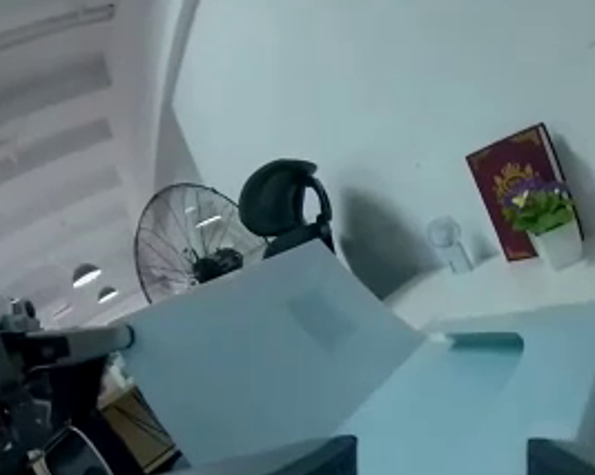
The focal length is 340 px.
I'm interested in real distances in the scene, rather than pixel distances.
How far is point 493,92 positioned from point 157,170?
2920 millimetres

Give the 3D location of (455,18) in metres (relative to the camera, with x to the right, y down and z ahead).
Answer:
(0.253, -0.415, 0.519)

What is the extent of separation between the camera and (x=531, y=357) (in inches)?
8.21

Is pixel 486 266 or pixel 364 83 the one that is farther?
pixel 364 83

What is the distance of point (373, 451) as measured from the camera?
0.251m

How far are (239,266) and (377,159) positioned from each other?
33.89 inches

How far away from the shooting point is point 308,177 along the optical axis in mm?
842

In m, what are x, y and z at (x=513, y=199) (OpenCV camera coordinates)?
(0.302, -0.062, 0.411)

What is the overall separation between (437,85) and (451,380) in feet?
1.854

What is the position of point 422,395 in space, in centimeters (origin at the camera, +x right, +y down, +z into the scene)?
(11.5, 16.1, 29.9)

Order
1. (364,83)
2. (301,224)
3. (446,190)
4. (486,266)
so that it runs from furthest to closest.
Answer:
(301,224)
(364,83)
(446,190)
(486,266)

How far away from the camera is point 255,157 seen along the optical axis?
141.3cm

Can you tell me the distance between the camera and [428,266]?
0.812 m

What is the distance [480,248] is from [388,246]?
0.303m

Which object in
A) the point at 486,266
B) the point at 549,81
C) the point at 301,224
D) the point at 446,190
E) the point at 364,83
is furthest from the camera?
the point at 301,224

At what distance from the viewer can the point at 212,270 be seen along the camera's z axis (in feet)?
4.887

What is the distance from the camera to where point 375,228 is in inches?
37.03

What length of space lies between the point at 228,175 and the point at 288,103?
74.4 cm

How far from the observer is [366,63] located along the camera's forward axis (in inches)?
29.29

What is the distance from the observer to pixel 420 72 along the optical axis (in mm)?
629

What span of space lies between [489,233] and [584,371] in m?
0.517

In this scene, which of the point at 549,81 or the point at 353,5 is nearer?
the point at 549,81
